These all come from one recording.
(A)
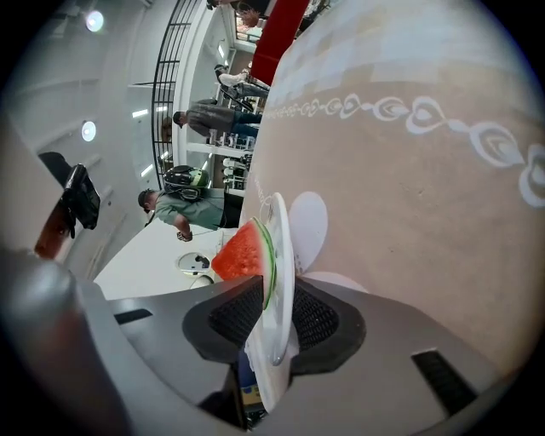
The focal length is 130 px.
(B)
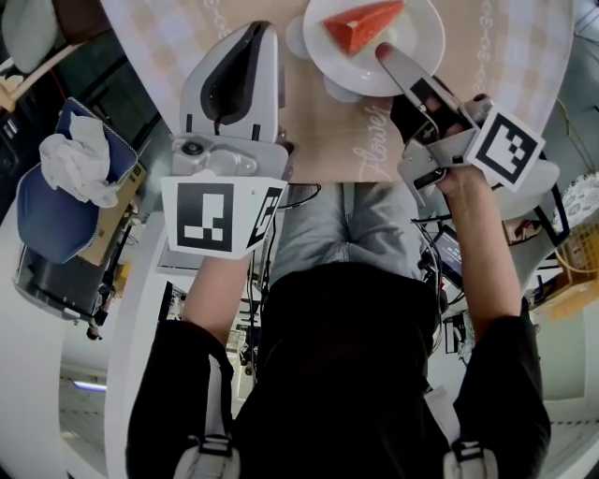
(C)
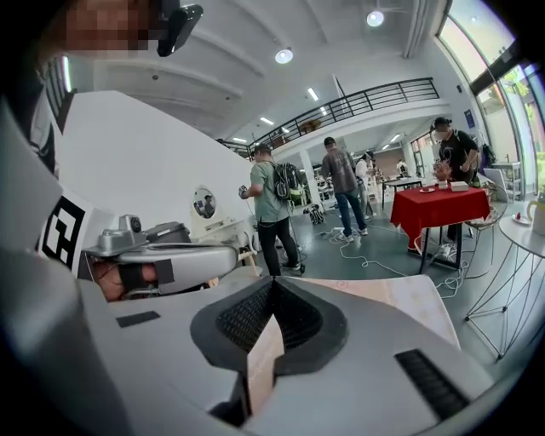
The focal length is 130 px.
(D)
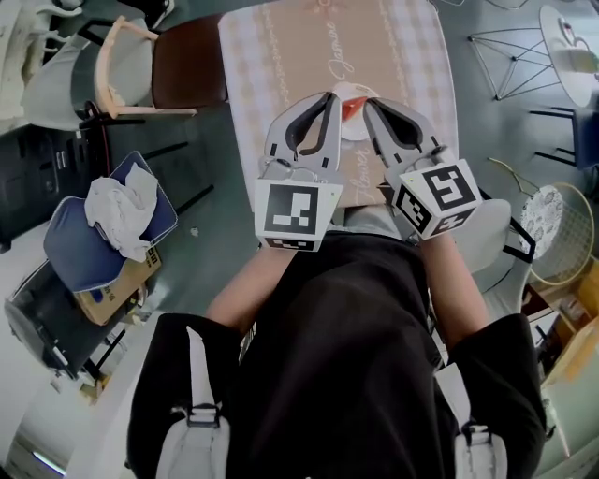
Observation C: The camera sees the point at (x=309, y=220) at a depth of 3764 mm.
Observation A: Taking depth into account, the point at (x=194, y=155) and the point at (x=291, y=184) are 5724 mm apart.
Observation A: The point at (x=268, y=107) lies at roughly 251 mm from the camera.
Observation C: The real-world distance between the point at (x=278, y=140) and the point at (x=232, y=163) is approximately 2768 mm.
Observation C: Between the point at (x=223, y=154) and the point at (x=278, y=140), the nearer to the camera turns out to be the point at (x=223, y=154).
